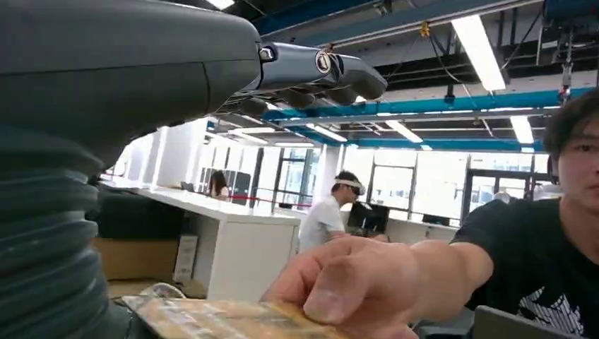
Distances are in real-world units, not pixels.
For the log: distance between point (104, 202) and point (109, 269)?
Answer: It comes to 169 mm.
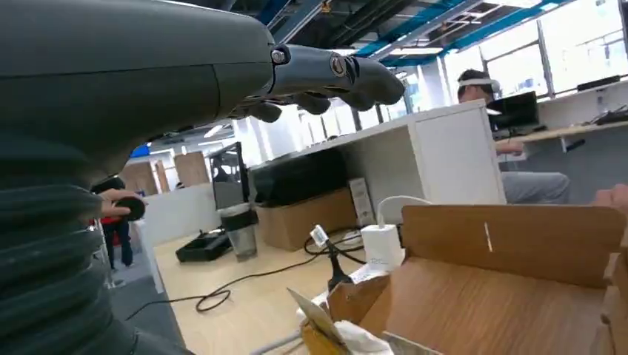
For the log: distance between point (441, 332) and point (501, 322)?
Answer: It comes to 45 mm.
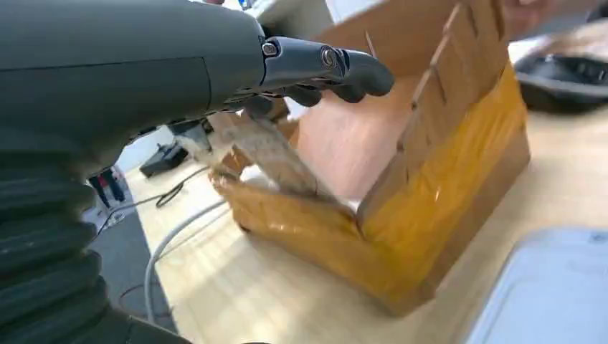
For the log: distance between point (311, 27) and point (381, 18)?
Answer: It comes to 530 mm.
